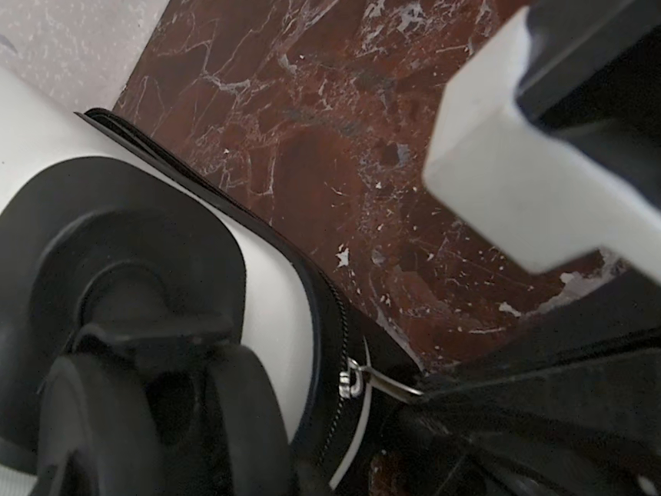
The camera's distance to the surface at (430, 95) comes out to 37.8 centimeters.
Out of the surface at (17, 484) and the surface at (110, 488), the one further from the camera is the surface at (17, 484).
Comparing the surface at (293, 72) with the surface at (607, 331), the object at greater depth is the surface at (293, 72).
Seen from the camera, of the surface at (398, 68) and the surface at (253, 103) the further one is the surface at (253, 103).
